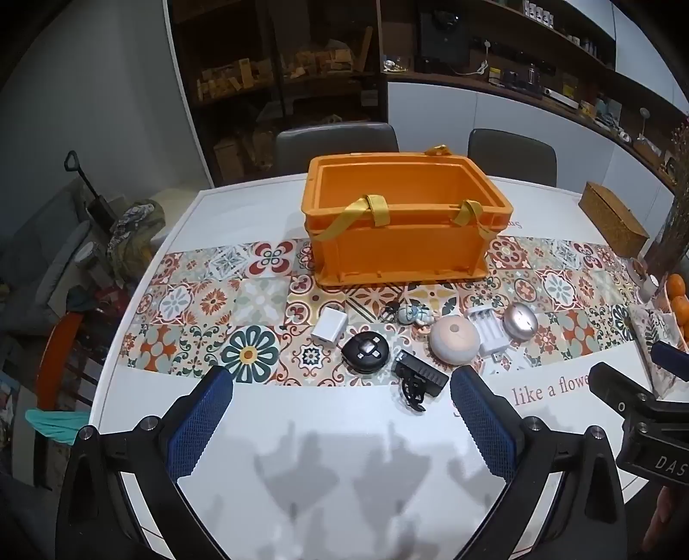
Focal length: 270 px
in the image, relative to the empty orange crate at pixel (401, 241), is the silver egg-shaped case at pixel (520, 321) left or right? right
In the image, does the empty orange crate at pixel (401, 241) appear up or down from the white battery charger at pixel (489, 330)? up
To bring the white charger cube at pixel (330, 324) to the white battery charger at pixel (489, 330), should the robot move it toward the left or the right side of the image? right
From the camera's view, to reach the black round gadget at pixel (365, 352), which way must the white battery charger at pixel (489, 330) travel horizontally? left
Is the beige dome at pixel (454, 338) to the right of the white charger cube at pixel (330, 324) or to the left of it, in the image? right
Direction in the image for moving the empty orange crate at pixel (401, 241) to the black round gadget at pixel (365, 352)? Answer up or down. down
